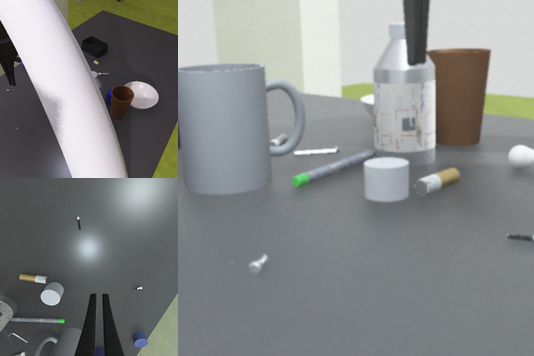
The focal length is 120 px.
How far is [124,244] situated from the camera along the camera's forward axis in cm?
22.5

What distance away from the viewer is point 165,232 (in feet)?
0.691

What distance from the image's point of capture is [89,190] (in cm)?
19.5

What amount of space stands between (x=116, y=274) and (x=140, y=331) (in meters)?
0.183

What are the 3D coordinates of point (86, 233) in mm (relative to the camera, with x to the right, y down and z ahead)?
(-5, -61, 222)

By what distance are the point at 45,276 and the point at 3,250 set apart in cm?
8.9

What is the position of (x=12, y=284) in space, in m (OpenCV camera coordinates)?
(-0.161, 0.038, 0.277)

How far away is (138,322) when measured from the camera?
0.302 m

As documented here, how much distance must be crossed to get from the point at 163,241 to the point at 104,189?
139 millimetres

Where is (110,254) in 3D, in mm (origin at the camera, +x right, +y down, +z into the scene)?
(42, -24, 235)

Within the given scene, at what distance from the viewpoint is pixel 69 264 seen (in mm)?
249

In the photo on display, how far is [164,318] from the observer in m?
0.659

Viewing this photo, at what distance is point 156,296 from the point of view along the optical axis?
0.875ft

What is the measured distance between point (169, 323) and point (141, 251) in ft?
1.979

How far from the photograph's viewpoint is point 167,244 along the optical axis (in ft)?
0.718

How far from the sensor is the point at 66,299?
285 millimetres
